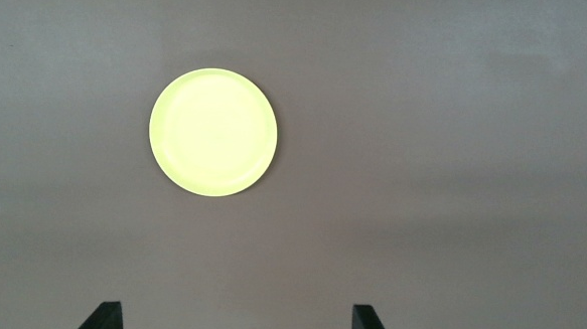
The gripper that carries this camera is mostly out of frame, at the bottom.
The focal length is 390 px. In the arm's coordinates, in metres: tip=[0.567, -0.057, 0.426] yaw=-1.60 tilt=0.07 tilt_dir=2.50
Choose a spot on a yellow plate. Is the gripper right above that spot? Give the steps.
Yellow plate: pixel (212, 133)
Going straight down, the gripper lands at: (267, 165)
Error right in the picture ≈ -0.080 m
Error up in the picture ≈ 0.048 m
Picture right, in the arm's axes = (cos(yaw), sin(yaw)) = (cos(-1.60), sin(-1.60)) = (-0.029, -1.000)
Picture up, in the arm's axes = (-sin(yaw), cos(yaw)) = (1.000, -0.029)
Move = error right × picture right + error up × picture up = -0.080 × (-0.029, -1.000) + 0.048 × (1.000, -0.029) = (0.050, 0.079) m
Goal = tip + move = (0.567, -0.057) + (0.050, 0.079) = (0.617, 0.022) m
Length of the move = √(0.050² + 0.079²) = 0.093 m
Lined up (within 0.02 m)? 0.093 ≥ 0.02, so no
